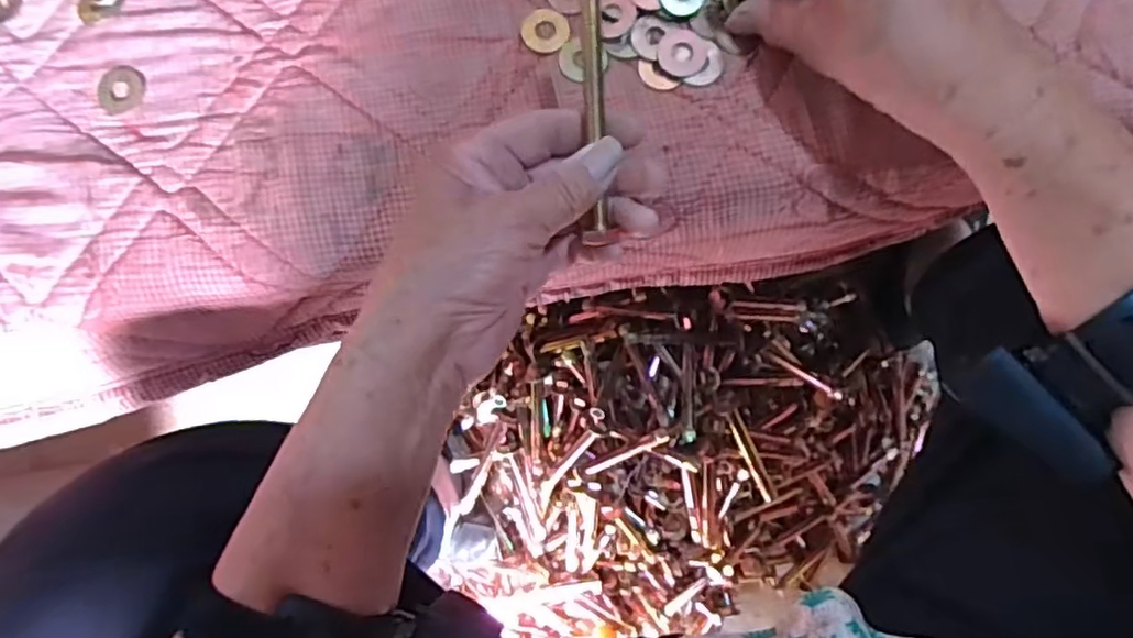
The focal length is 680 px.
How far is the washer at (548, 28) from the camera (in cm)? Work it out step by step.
Opposite edges: (519, 31), (570, 31)
Physical size ≈ 2.6 cm
Apparent size = 570 - 519 = 51 px
Depth = focal length · physical size / apparent size = 680 · 2.6 / 51 = 34.7 cm
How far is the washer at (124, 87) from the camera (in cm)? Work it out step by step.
Opposite edges: (96, 90), (145, 90)
Physical size ≈ 2.5 cm
Apparent size = 145 - 96 = 49 px
Depth = focal length · physical size / apparent size = 680 · 2.5 / 49 = 34.7 cm
